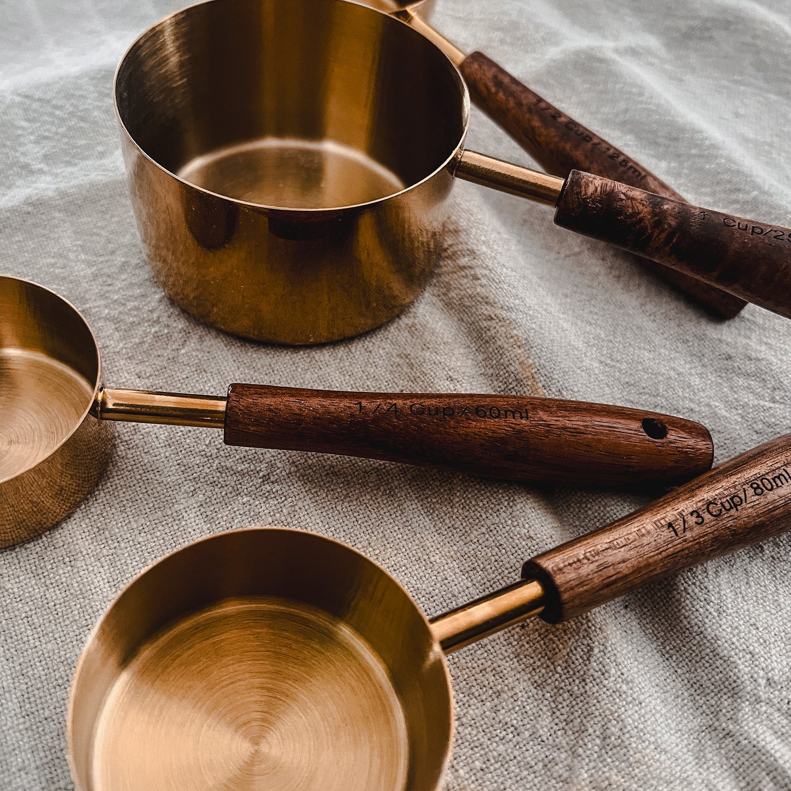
Q: At what distance from the camera does the wooden handle near (474, 432) appear?
A: 254 mm.
Q: Range to point (521, 608)?
A: 231 mm.
Q: Judging from the image, how far is the wooden handle near (474, 432) from the gold metal rod near (160, 408)?
A: 62 mm.
Q: Which is closer to the camera if you compare point (30, 602) and point (611, 333)?
A: Point (30, 602).
Q: How far does the gold metal rod near (160, 408) lie from the point of view of this shot?
A: 254 mm.
